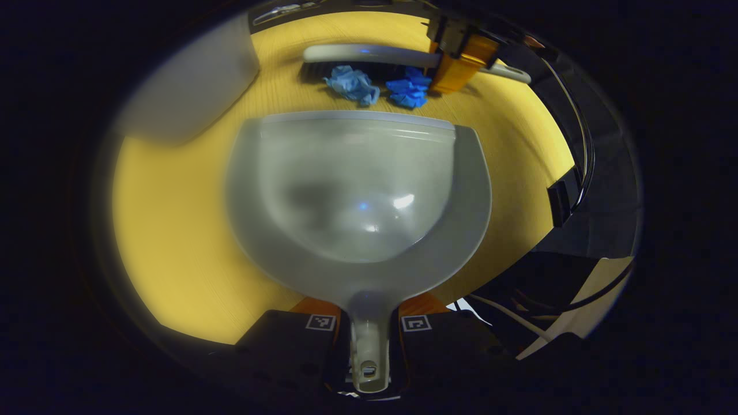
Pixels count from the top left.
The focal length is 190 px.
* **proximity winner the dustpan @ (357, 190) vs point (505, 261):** dustpan @ (357, 190)
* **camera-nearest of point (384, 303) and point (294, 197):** point (384, 303)
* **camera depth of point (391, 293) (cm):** 11.0
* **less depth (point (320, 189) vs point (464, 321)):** point (464, 321)
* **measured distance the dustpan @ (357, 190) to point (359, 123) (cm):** 7.1
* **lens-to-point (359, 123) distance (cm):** 15.0
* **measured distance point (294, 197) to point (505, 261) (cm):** 28.2
